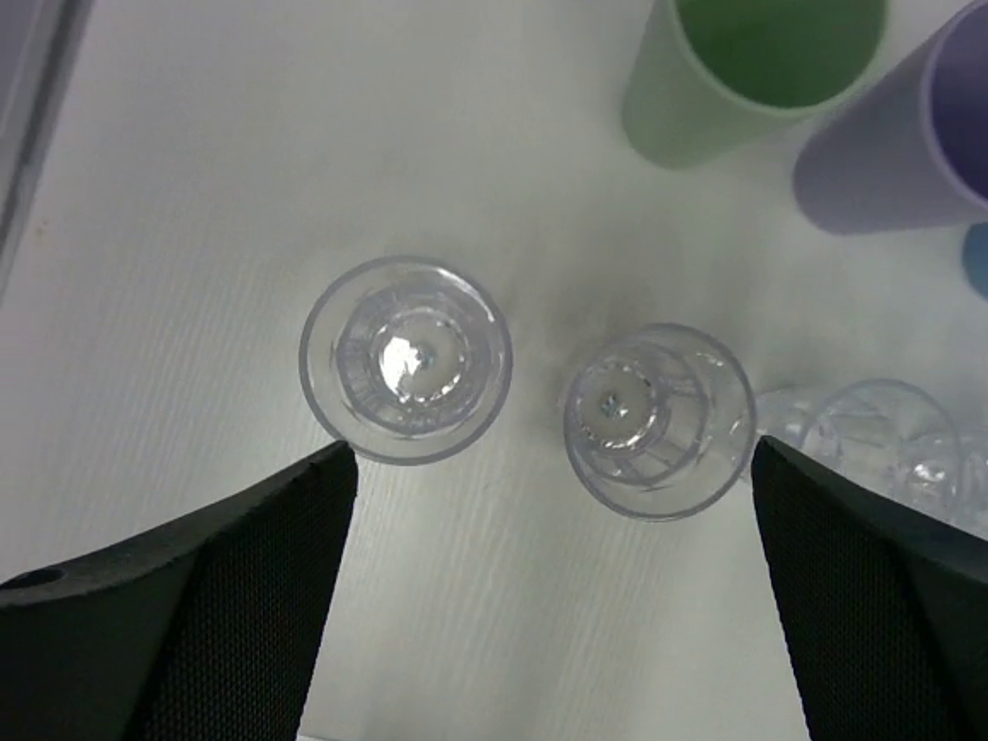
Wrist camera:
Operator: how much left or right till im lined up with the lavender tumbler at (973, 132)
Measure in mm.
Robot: 204 mm to the right
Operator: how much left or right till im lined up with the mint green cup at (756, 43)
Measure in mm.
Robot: 98 mm to the right
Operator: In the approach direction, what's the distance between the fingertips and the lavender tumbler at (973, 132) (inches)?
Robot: About 8.3 in
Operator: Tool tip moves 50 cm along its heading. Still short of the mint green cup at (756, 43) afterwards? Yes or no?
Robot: No
